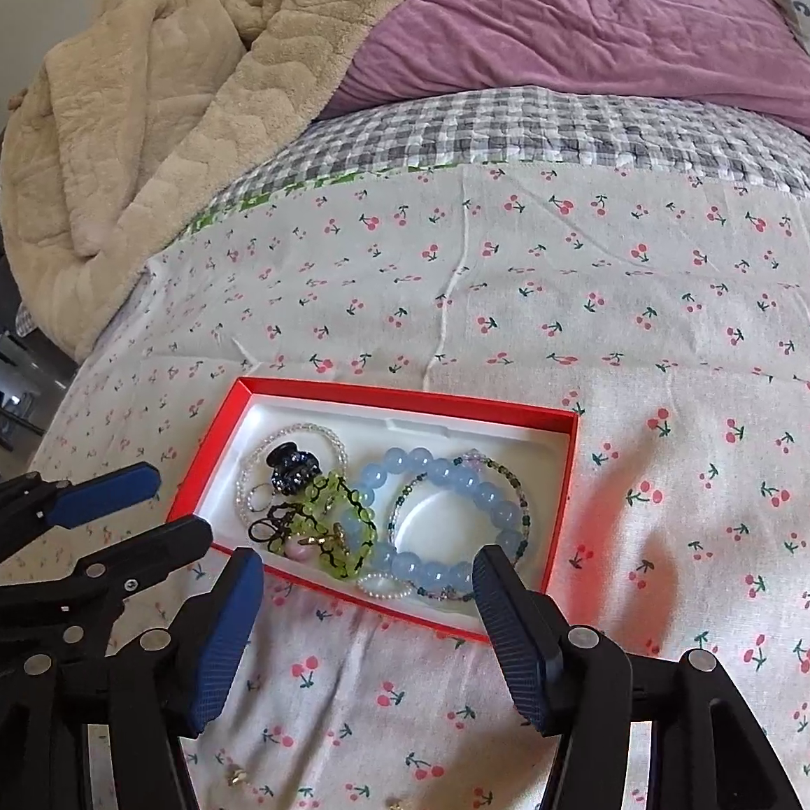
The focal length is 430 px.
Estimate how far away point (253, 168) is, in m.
0.448
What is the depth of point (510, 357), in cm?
23.0
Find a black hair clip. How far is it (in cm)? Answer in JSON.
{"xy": [291, 471], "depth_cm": 19.8}
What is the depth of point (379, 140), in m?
0.349
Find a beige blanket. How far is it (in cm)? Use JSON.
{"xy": [144, 128], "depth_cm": 50.5}
